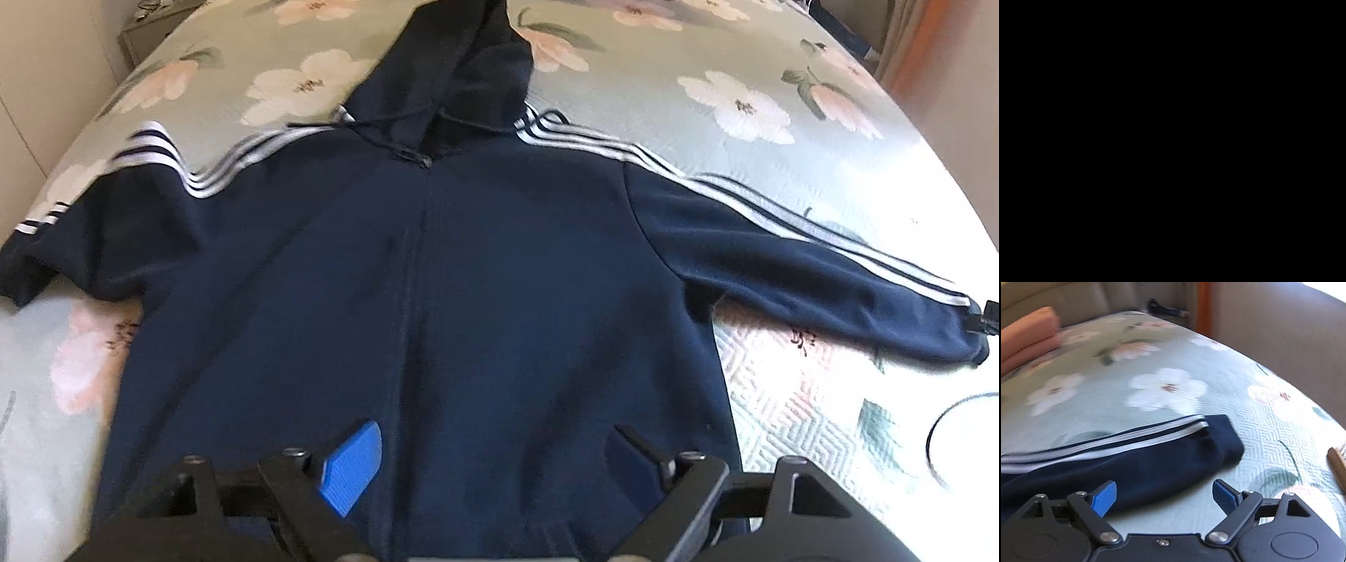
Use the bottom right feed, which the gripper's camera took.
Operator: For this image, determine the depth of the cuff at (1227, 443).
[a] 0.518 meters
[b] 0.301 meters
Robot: b
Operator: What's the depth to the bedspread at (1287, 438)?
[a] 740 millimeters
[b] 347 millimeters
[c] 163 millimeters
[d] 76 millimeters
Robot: b
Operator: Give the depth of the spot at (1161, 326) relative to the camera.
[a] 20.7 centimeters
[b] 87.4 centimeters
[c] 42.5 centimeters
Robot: b
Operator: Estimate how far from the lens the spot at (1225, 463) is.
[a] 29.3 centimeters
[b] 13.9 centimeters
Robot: a
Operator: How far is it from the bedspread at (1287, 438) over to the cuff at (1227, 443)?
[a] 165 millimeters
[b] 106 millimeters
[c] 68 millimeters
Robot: a
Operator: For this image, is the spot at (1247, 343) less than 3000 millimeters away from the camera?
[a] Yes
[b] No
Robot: a
